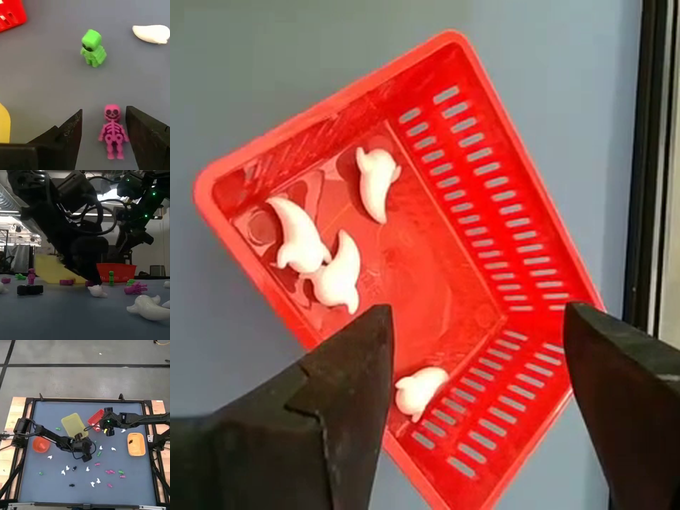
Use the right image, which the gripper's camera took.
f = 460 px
the red slotted basket near (511, 241) left/right of gripper: right
the red slotted basket near (511, 241) along-axis distance ahead of gripper (cm): 10.9
